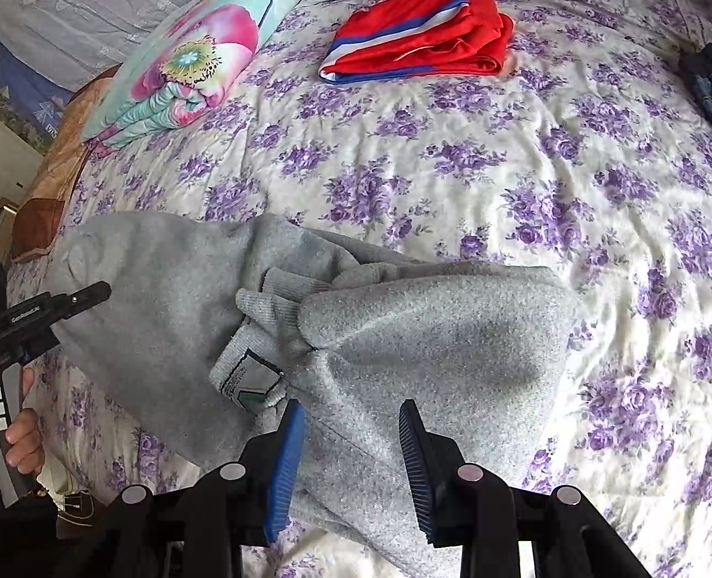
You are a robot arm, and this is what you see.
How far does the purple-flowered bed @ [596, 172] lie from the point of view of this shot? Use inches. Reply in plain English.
The purple-flowered bed @ [596, 172] sits about 9.0 in away.
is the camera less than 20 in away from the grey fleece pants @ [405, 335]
Yes.
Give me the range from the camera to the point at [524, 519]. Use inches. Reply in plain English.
Maybe 2.3 in.
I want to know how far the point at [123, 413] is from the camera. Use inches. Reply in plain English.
About 11.2 in.
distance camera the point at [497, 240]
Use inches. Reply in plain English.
It's roughly 9.2 in from the lens.
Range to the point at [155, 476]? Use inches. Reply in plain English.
9.9 in or so.
